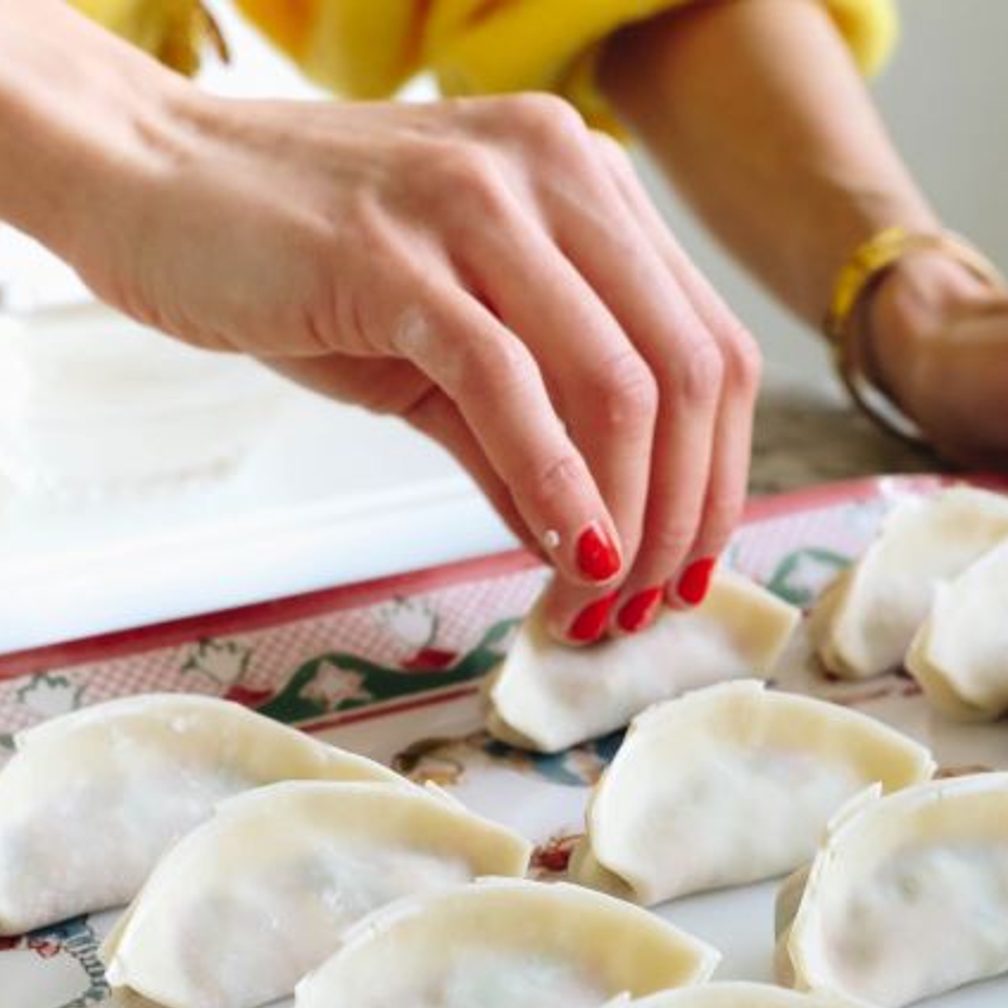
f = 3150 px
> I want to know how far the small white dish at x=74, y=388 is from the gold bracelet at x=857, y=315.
19.6 cm.
